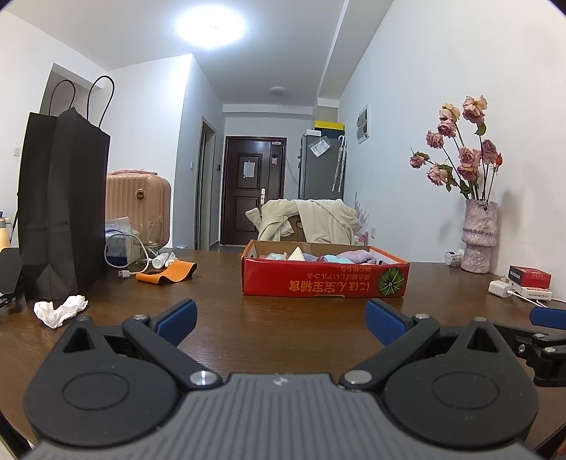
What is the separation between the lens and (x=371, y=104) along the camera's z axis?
6.828 feet

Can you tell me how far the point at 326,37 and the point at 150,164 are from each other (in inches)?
94.65

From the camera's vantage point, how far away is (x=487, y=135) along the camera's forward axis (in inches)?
27.20

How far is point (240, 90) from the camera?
3.750 meters

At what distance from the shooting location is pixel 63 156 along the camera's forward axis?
0.298 m

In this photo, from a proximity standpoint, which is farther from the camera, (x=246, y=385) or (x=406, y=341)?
(x=406, y=341)

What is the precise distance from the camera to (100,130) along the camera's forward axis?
0.444 m

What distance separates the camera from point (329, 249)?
0.690 metres

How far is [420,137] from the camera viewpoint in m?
1.258

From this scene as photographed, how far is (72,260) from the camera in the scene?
0.328 meters

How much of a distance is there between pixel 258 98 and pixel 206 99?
1036mm

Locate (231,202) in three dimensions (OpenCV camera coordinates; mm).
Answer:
(-956, -635, 4937)

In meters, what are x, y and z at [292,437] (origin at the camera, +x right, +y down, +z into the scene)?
(0.002, 0.037, 0.038)

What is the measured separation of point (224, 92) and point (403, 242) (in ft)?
12.497

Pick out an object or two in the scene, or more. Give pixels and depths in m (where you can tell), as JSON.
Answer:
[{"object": "shallow red cardboard box", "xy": [323, 279], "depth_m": 0.471}, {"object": "black paper bag", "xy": [60, 212], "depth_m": 0.311}, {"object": "crumpled white tissue", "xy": [60, 308], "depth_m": 0.273}, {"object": "orange strap", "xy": [166, 274]}, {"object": "red pack", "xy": [528, 276]}]

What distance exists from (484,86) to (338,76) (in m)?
2.614

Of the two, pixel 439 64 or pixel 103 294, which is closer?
pixel 103 294

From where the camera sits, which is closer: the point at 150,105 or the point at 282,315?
the point at 282,315
